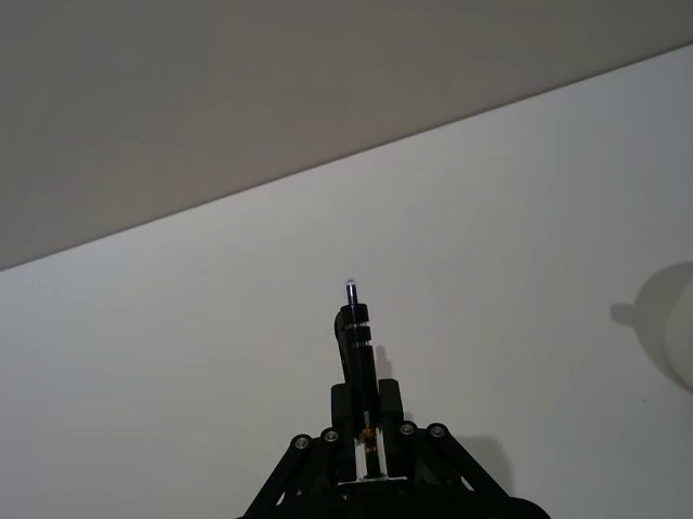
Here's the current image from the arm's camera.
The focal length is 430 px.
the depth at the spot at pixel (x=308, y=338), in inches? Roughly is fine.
The depth is 11 inches.
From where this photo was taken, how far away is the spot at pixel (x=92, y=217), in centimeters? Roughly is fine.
About 36 centimeters.
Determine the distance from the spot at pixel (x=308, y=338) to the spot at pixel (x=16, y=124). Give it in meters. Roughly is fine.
Estimated: 0.25 meters.
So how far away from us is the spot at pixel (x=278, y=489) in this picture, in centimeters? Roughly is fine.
Around 13 centimeters.
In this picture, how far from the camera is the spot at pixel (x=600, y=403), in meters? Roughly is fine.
Depth: 0.23 meters.
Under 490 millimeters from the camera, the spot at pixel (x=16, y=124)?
Yes
